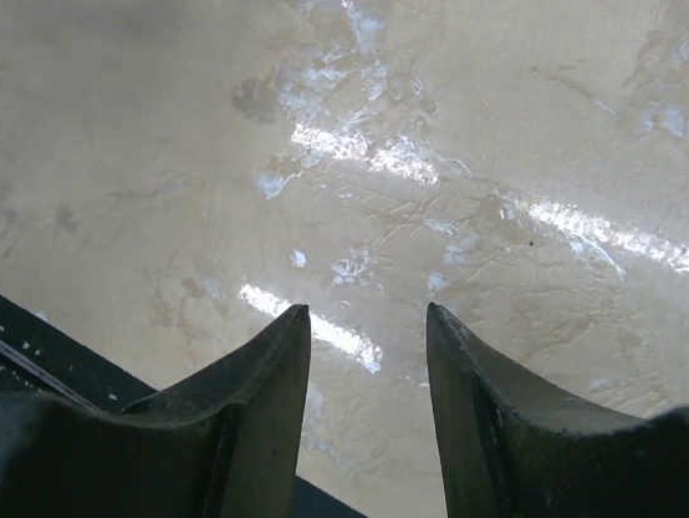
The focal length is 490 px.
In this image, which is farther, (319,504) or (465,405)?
(319,504)

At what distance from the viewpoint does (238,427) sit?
7.1 cm

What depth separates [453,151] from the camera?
24.1 cm

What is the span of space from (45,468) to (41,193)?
1.237 feet

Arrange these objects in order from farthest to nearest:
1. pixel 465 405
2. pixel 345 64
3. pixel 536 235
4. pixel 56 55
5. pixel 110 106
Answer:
pixel 56 55, pixel 110 106, pixel 345 64, pixel 536 235, pixel 465 405

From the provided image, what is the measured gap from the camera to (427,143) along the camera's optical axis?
0.246 m

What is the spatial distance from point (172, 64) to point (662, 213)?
0.292m

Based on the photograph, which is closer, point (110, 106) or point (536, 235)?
point (536, 235)

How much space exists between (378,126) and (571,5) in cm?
10.8

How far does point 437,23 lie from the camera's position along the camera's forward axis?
0.249 meters

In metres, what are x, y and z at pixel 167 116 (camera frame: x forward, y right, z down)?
(0.315, -0.112, -0.090)

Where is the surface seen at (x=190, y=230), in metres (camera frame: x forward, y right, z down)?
(0.301, -0.093, -0.017)

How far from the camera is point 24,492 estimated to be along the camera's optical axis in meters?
0.034

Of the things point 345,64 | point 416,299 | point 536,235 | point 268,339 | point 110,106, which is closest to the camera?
point 268,339

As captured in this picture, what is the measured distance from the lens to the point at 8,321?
0.360 metres

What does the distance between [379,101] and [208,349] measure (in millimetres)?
170

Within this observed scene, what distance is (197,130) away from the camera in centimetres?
30.5

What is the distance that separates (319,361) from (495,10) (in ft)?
0.656

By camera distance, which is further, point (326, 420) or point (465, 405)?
point (326, 420)

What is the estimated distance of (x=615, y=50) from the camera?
21.5 cm

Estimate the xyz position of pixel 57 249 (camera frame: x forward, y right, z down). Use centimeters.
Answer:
(34.4, -19.7, -0.6)

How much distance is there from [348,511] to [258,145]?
20.5cm

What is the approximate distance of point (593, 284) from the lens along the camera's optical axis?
0.211 meters
